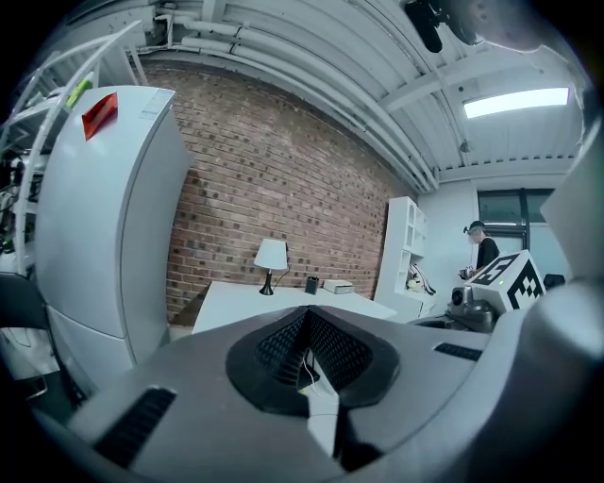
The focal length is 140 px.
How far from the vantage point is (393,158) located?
1.661 metres

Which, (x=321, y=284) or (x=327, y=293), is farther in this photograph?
(x=321, y=284)

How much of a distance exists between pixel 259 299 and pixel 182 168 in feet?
2.871

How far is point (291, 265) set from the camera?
3.769 feet

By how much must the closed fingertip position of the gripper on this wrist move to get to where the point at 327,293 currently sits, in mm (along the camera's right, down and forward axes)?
(189, 399, 1038)

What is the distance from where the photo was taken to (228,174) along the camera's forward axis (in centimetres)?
87.4

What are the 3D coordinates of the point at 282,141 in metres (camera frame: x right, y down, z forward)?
(-0.171, -0.807, 1.035)

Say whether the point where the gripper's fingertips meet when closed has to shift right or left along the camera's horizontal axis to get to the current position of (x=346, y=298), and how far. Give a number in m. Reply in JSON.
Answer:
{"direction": "right", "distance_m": 0.347}

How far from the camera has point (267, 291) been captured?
89.0 cm

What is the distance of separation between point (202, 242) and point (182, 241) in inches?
5.21

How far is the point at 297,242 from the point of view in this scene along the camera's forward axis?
1165mm

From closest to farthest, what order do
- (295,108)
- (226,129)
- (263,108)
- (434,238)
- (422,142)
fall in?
(226,129), (263,108), (295,108), (422,142), (434,238)

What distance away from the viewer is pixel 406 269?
62.14 inches

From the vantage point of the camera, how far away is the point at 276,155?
102.4cm

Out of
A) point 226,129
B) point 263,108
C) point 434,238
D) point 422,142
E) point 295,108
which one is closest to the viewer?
point 226,129

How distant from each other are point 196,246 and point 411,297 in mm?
2014

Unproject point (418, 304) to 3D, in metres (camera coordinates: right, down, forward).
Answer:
(1.204, 0.675, 1.187)

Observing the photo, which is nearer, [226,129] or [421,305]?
[226,129]

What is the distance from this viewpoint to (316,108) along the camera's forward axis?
1.161 metres

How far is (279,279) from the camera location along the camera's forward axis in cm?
110.9

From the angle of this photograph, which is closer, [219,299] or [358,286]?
[219,299]

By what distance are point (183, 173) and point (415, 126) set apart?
2.585m

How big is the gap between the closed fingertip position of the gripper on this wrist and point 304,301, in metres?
0.871

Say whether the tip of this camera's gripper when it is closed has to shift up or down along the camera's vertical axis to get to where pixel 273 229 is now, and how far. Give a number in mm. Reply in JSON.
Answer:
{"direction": "up", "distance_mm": 131}

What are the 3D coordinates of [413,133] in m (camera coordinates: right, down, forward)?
(1.571, -1.522, 1.450)

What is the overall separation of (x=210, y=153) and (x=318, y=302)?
1272 mm

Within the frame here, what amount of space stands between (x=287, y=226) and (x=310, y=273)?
46.2 centimetres
